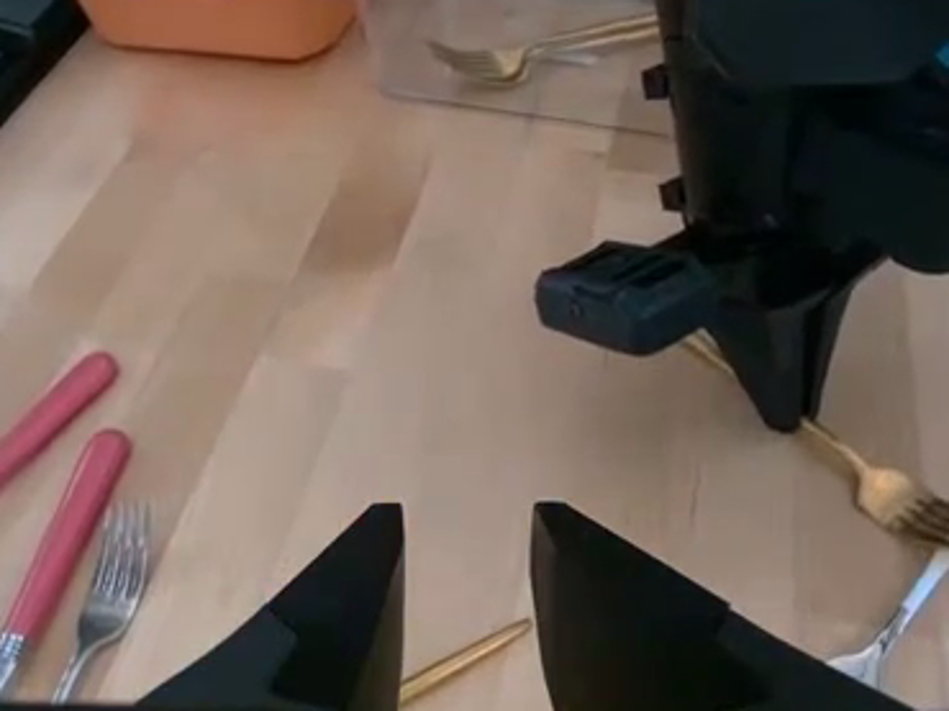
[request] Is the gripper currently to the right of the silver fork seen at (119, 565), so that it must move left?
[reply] yes
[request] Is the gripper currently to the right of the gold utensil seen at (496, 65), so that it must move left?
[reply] no
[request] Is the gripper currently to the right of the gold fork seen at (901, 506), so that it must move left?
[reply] no
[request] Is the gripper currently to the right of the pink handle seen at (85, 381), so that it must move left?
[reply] yes
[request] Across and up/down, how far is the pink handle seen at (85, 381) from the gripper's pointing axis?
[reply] left: 151 millimetres, down: 72 millimetres
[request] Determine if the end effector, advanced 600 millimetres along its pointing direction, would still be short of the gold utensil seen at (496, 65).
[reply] no
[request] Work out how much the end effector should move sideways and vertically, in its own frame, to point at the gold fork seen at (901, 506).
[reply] right: 182 millimetres, down: 91 millimetres
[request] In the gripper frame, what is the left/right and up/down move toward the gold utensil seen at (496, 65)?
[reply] right: 52 millimetres, up: 68 millimetres
